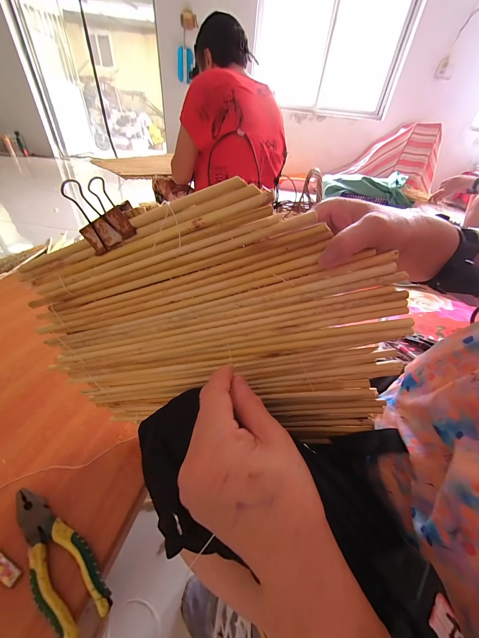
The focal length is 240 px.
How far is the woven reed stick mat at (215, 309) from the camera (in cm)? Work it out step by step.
Endpoints: (20, 272), (408, 310)
Physical span ~ 45.0 cm
Span in pixels = sqrt((408 - 20)**2 + (310 - 272)**2) = 390 px
Distance = focal length * physical span / span in pixels = 240 * 45.0 / 390 = 27.7 cm
